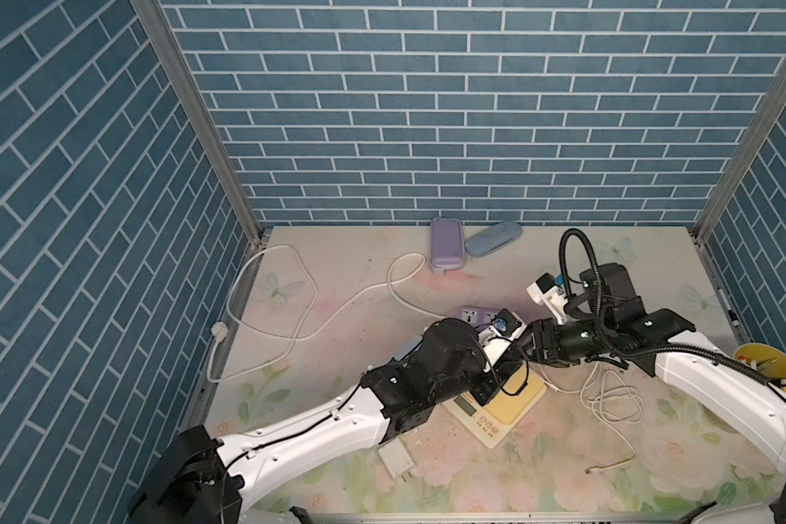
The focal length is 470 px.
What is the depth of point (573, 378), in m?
0.967
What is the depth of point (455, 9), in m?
0.848
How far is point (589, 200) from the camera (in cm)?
120.0
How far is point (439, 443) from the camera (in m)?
0.882
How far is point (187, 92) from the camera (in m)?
0.941
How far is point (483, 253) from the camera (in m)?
1.171
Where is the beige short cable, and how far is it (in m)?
(628, 460), 0.856 m
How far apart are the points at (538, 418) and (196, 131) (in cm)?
93.0
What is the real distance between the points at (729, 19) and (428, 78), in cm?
57.2
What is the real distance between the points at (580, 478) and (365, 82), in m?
0.869
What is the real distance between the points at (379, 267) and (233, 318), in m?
0.349
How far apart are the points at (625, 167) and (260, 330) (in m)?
0.920
